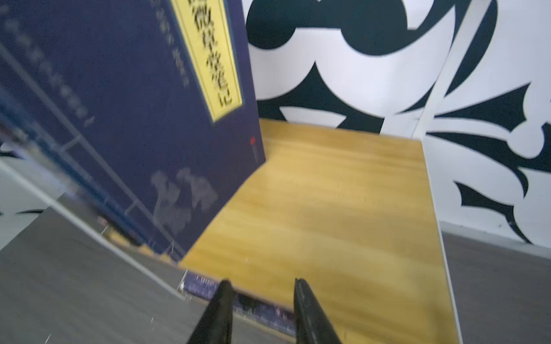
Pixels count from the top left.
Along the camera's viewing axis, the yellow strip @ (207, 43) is 0.146 m out.
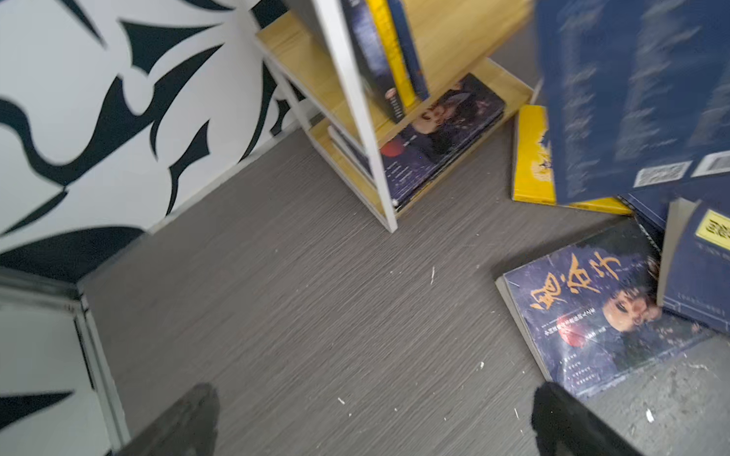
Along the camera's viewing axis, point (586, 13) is 0.126 m out.
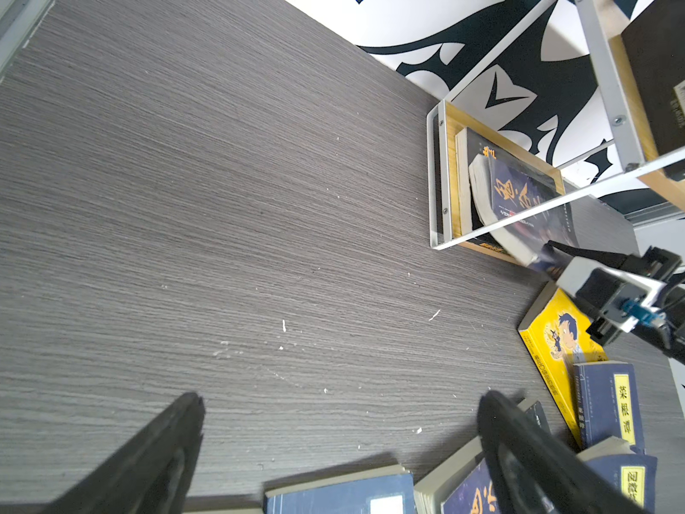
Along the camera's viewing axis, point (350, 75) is 0.382 m out.
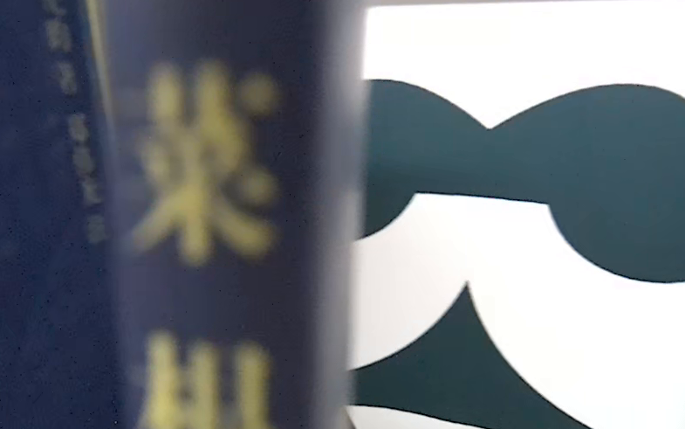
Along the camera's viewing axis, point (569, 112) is 0.289 m out.
